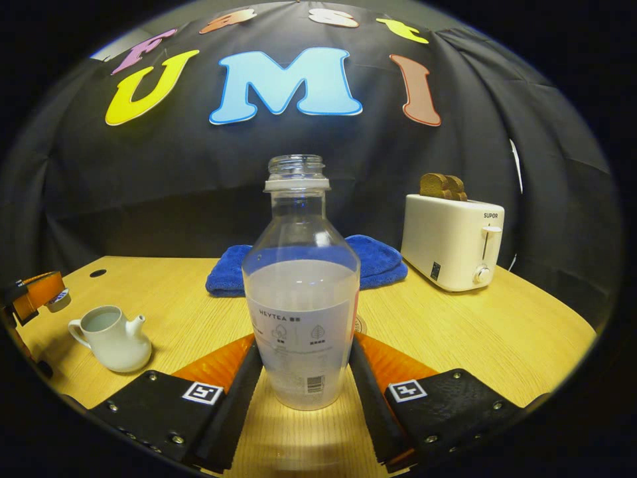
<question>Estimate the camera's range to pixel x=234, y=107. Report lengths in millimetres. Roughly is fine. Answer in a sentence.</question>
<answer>Judging by eye, pixel x=234, y=107 is 363 millimetres from the camera.</answer>
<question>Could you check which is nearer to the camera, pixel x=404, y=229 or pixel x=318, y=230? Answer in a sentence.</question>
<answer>The nearer to the camera, of pixel x=404, y=229 and pixel x=318, y=230, is pixel x=318, y=230.</answer>
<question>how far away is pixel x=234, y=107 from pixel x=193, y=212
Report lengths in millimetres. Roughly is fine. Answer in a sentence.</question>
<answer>The 3D distance between pixel x=193, y=212 and pixel x=234, y=107 comes to 295 millimetres.</answer>
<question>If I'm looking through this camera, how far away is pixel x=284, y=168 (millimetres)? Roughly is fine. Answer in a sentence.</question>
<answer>The range from the camera to pixel x=284, y=168 is 88 millimetres.</answer>
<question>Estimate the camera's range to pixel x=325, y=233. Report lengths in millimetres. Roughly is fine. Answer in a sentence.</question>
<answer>The camera sees pixel x=325, y=233 at a depth of 97 millimetres.</answer>
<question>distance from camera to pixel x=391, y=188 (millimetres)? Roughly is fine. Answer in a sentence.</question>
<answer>The camera sees pixel x=391, y=188 at a depth of 474 millimetres.</answer>
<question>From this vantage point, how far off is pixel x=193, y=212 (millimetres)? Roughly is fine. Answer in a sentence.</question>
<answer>Pixel x=193, y=212 has a depth from the camera of 418 millimetres.</answer>
